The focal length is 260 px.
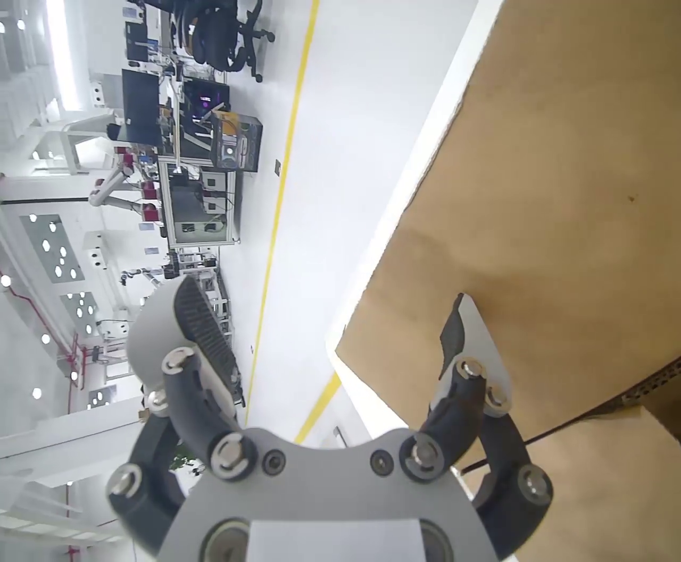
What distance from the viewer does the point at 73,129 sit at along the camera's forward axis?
302.8cm

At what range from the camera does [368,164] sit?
1.29 meters

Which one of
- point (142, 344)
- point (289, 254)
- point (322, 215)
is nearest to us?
point (142, 344)

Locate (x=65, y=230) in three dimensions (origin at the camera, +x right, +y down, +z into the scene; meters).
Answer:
(-4.844, -0.962, 4.306)

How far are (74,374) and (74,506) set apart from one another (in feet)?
8.22

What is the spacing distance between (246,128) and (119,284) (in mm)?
4452

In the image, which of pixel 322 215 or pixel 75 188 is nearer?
pixel 322 215

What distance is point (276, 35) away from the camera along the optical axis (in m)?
1.88

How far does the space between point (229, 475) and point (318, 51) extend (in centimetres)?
204.8

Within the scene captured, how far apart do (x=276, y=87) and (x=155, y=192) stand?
7.363 feet

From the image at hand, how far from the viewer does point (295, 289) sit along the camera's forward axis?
218.1cm

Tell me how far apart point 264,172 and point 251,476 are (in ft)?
8.77

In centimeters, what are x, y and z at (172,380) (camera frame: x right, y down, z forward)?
(-4.8, 2.9, 7.5)

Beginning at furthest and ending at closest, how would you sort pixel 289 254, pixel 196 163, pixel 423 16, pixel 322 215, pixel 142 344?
pixel 196 163, pixel 289 254, pixel 322 215, pixel 423 16, pixel 142 344

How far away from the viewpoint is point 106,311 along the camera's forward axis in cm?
506.2

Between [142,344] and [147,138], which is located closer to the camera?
[142,344]

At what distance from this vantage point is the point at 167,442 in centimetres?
7.4

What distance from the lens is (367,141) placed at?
4.175 feet

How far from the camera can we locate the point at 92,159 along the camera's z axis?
3763 millimetres

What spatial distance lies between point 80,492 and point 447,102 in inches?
302.26

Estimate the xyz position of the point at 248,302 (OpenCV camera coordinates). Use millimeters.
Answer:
(-1123, 258, 3461)

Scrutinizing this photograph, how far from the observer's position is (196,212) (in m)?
3.14

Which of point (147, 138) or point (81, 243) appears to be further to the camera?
point (81, 243)
